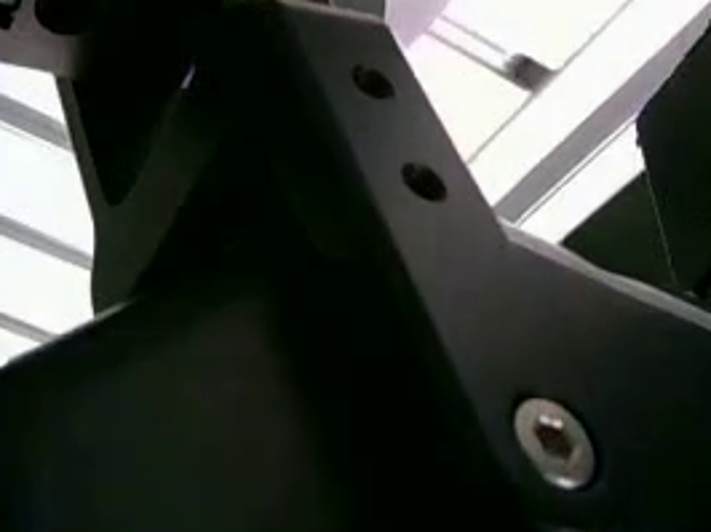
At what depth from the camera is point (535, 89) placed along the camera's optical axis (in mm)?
239

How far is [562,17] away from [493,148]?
41mm

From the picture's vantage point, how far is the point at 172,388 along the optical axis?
0.231ft

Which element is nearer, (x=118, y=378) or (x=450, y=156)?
(x=118, y=378)

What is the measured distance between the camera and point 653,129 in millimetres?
152

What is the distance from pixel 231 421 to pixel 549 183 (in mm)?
201

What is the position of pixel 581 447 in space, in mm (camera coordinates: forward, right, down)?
(73, 15, 12)

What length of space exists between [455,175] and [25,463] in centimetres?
4.2

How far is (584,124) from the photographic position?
9.68 inches

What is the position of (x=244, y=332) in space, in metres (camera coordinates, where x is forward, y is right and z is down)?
(0.076, -0.008, 0.004)

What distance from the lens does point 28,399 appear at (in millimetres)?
66

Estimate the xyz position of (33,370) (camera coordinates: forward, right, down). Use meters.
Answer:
(0.069, -0.020, 0.006)

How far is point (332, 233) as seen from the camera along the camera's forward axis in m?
0.082

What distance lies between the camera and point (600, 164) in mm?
253

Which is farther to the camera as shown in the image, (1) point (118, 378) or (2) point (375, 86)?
(2) point (375, 86)

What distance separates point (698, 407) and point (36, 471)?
53 millimetres

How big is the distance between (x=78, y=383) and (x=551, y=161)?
0.661ft

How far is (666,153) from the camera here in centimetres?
14.7

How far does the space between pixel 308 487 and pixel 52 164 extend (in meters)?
0.213

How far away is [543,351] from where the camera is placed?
7.8cm
